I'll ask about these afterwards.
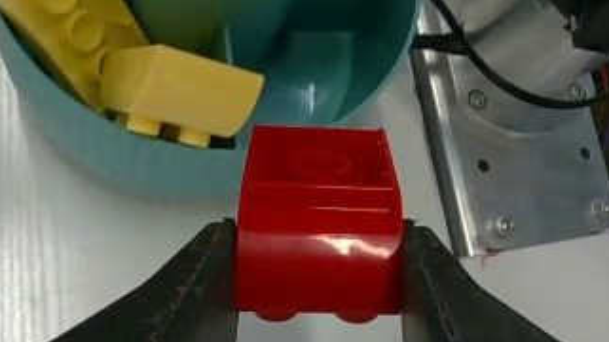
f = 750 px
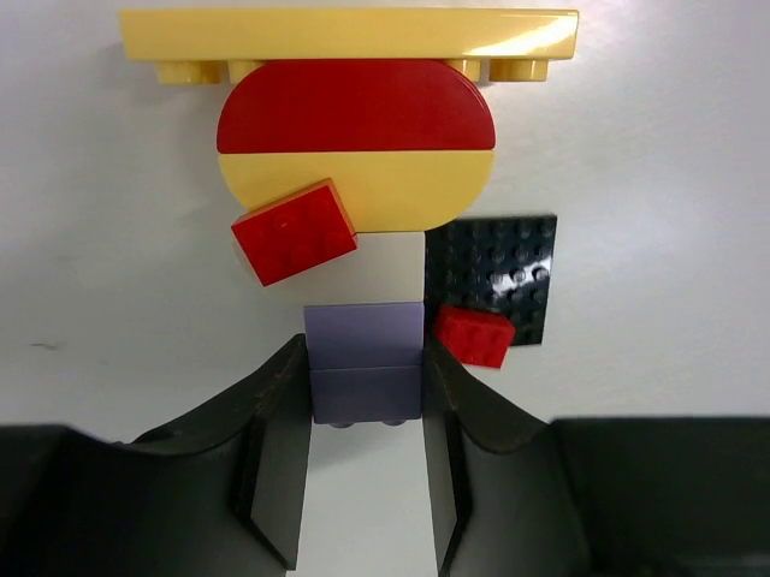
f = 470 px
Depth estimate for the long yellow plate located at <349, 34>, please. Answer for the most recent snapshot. 0.10 metres
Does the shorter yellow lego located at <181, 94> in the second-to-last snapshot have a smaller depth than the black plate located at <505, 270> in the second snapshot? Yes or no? no
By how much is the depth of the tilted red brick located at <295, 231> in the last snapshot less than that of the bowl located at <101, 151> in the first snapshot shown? 0.13 metres
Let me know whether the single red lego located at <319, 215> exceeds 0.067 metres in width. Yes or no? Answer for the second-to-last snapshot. no
